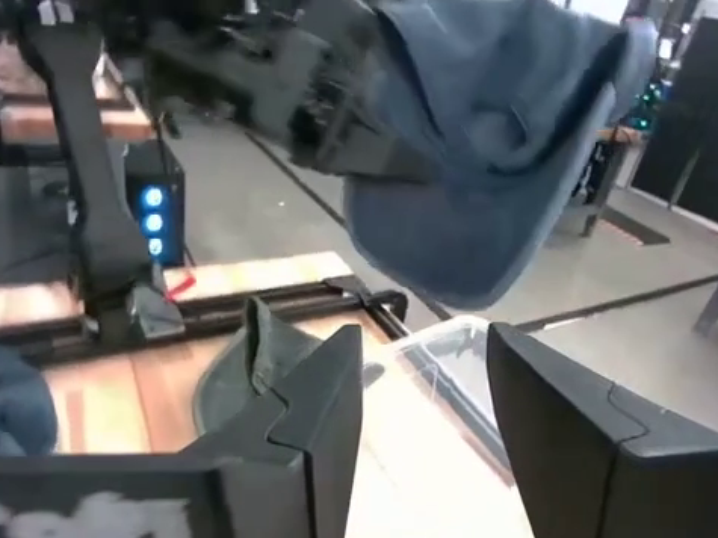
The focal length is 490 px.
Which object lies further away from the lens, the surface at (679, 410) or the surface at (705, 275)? the surface at (705, 275)
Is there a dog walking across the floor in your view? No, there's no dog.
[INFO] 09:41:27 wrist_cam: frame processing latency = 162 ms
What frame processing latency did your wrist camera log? The logged frame processing latency was 162 ms.
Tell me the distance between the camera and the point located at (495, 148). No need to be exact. roughly 11 in
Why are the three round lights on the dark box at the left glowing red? Those three round lights are glowing blue, not red.
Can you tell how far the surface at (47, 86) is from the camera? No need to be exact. roughly 21 in
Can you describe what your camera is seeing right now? A dark robotic arm is holding up a blue cloth item above a light wooden work surface, with a clear plastic bin, a dark greenish cloth item and my own gripper jaws also in view.
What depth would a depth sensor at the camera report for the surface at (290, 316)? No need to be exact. roughly 29 in
